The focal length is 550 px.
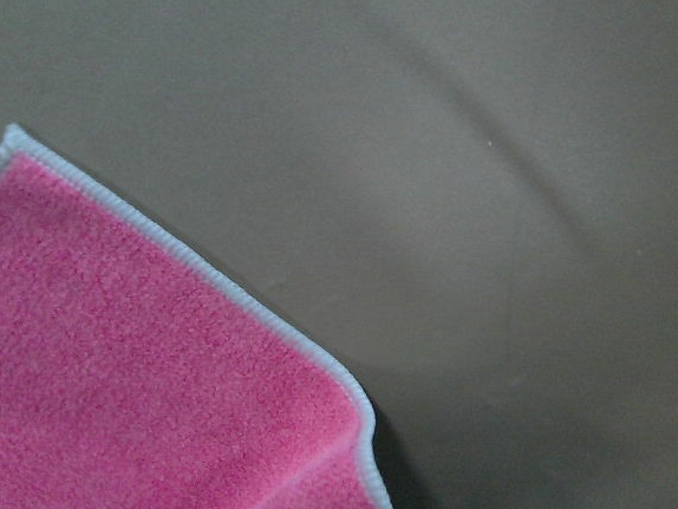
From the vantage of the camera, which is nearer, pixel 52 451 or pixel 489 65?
pixel 489 65

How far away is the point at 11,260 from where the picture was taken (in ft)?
0.651

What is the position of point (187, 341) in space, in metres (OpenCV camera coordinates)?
(-0.057, 0.033, 0.204)

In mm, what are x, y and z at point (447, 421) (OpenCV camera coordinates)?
(42, 65, 213)

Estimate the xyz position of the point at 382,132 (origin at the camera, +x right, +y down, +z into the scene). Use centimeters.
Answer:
(1.5, -4.2, 18.9)

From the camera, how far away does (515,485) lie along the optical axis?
0.716 ft

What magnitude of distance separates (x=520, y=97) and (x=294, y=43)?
0.078m

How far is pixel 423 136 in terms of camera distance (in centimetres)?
18.9

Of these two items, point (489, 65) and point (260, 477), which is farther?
point (260, 477)

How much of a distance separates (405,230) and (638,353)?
3.96 inches

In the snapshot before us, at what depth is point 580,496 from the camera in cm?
21.9

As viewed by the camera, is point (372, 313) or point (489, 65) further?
point (372, 313)

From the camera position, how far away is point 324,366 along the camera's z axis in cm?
20.6

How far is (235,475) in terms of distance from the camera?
21.6cm

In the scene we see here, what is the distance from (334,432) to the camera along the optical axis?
8.12 inches

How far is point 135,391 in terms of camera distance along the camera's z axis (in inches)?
8.21

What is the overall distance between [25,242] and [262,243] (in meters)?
0.085

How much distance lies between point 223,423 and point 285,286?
6.0 centimetres

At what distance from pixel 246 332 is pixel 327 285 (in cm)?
3.5

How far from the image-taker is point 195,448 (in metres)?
0.213

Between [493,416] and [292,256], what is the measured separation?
100 mm
